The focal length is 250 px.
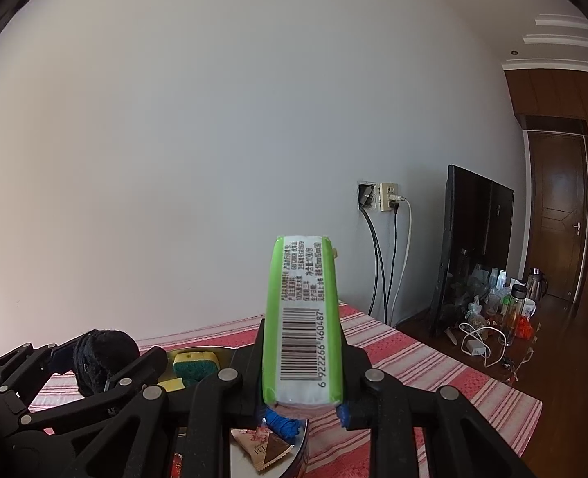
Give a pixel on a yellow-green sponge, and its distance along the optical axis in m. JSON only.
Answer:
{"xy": [195, 362], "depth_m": 0.296}

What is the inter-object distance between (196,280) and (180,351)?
0.639 feet

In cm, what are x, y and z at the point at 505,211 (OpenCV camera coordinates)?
(99.1, -15.6, 88.1)

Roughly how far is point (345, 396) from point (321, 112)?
0.626 meters

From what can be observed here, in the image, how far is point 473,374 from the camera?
29.6 centimetres

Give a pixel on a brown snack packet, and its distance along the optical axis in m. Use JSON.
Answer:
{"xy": [265, 450], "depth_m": 0.197}

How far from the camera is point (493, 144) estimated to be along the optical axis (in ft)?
3.693

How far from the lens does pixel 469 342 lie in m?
0.613

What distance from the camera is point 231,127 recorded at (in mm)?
481

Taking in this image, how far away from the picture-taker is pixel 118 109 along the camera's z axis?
362mm

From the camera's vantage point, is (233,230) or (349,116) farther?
(349,116)

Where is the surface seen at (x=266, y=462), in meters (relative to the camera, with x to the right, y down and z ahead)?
(-0.030, 0.228, 0.185)

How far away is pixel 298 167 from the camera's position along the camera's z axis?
567 millimetres

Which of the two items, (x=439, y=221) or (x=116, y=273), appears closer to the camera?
(x=116, y=273)

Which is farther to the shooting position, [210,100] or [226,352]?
[210,100]

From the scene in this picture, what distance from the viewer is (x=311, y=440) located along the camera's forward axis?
0.230m

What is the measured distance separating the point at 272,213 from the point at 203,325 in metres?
0.289

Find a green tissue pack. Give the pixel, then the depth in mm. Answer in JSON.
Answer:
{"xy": [302, 319], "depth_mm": 82}

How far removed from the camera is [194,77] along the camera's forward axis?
42.3 centimetres

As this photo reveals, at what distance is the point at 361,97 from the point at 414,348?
645 millimetres
